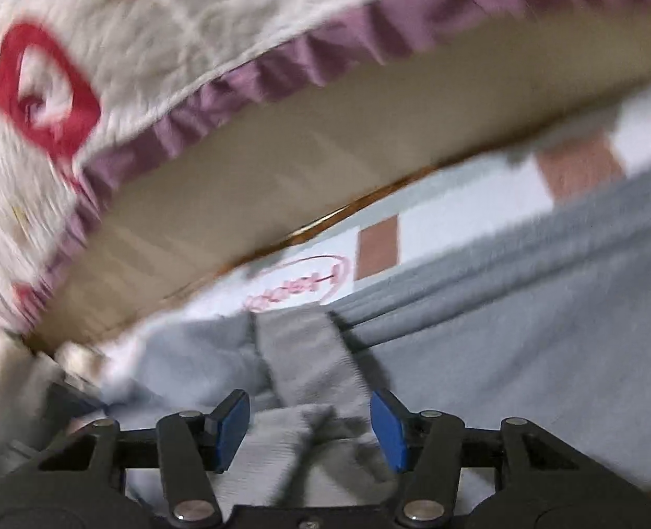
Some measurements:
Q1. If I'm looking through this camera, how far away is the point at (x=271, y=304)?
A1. around 382 mm

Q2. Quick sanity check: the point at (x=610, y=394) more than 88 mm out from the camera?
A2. yes

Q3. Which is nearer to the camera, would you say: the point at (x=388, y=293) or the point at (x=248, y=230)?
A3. the point at (x=388, y=293)

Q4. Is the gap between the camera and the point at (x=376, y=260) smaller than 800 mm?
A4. yes

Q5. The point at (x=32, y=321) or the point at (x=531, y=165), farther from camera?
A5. the point at (x=32, y=321)

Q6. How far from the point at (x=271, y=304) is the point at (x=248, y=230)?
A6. around 114 mm

